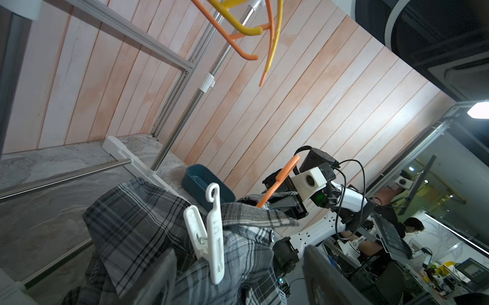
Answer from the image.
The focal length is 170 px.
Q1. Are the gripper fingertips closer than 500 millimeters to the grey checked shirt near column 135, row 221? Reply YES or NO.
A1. YES

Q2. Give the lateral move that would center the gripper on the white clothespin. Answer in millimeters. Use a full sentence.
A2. Measured left/right from the fingertips, the white clothespin sits 25 millimeters to the left.

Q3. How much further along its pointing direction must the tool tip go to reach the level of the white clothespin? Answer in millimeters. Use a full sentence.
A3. For the fingertips to be even with the white clothespin, the arm must advance 29 millimeters.

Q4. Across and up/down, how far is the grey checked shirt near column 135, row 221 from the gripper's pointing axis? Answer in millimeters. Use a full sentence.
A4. The alignment correction needed for the grey checked shirt near column 135, row 221 in the gripper frame is 157 millimeters to the left and 110 millimeters down.

